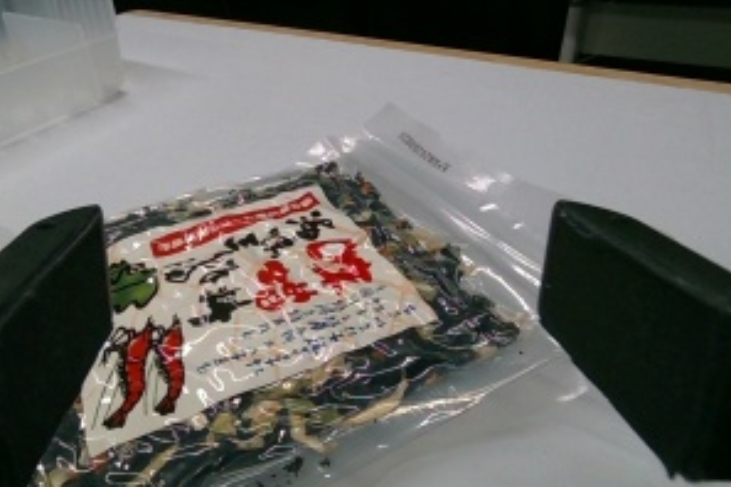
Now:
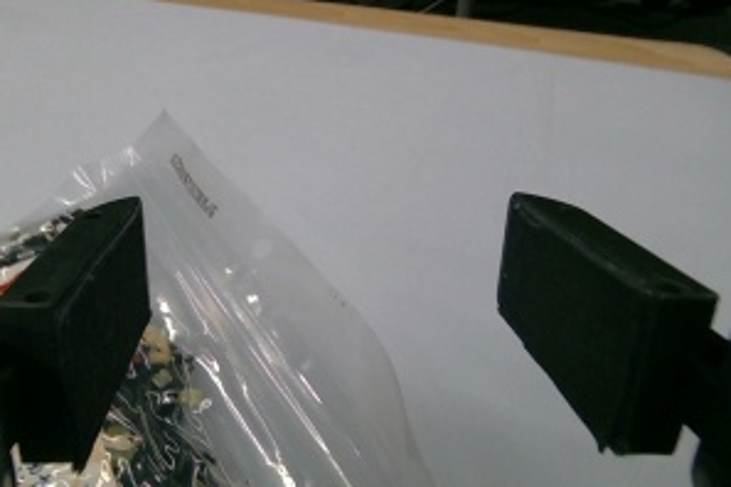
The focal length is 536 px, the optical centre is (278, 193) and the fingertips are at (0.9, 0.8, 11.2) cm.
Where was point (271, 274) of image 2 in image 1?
[515, 207]
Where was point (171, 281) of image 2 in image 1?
[423, 206]
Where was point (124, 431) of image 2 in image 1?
[422, 281]
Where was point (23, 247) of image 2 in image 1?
[298, 182]
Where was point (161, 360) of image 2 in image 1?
[435, 246]
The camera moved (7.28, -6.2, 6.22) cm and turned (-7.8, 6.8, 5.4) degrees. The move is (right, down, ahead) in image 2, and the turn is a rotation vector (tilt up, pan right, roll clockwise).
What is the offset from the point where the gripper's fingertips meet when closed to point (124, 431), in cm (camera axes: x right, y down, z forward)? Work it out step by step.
In image 1: (422, 281)
Lens distortion: small
Corrected for the turn = (422, 281) rotated by (7.8, -6.8, -5.4) degrees = (358, 196)
Parallax in y = 196 - 431 = -235 px
Pixels from centre = 196 - 193 = 3 px
Depth = (focal length * move down - pixels from centre * move ahead) / parallax = (536 * (-6.2) - 3 * 6.22) / (-235) = (-3323.2 - 18.66) / (-235) = -3341.86 / (-235) = 14.2 cm
Right of the camera = (x - centre x) * depth / focal length = (124 - 278) * 14.2 / 536 = -4.1 cm
Down from the camera = (y - centre y) * depth / focal length = (431 - 193) * 14.2 / 536 = 6.3 cm
From the fingertips = (right, down, depth) - fingertips = (-4.1, 6.3, 14.2) - (0.9, 0.8, 11.2) = (-5.0, 5.5, 3.0) cm
Between the fingers? no
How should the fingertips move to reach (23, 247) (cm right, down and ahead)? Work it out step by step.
In image 1: (298, 182)
Lens distortion: small
Corrected for the turn = (298, 182) rotated by (7.8, -6.8, -5.4) degrees = (230, 109)
Parallax in x = 230 - 23 = 207 px
Pixels from centre = 230 - 278 = -48 px
Depth = (focal length * move right - pixels from centre * move ahead) / parallax = (536 * 7.28 - (-48) * 6.22) / 207 = (3902.08 - (-298.56)) / 207 = 4200.64 / 207 = 20.3 cm
Right of the camera = (x - centre x) * depth / focal length = (23 - 278) * 20.3 / 536 = -9.7 cm
Down from the camera = (y - centre y) * depth / focal length = (247 - 193) * 20.3 / 536 = 2.0 cm
From the fingertips = (right, down, depth) - fingertips = (-9.7, 2.0, 20.3) - (0.9, 0.8, 11.2) = (-10.6, 1.2, 9.1) cm
Between the fingers? no
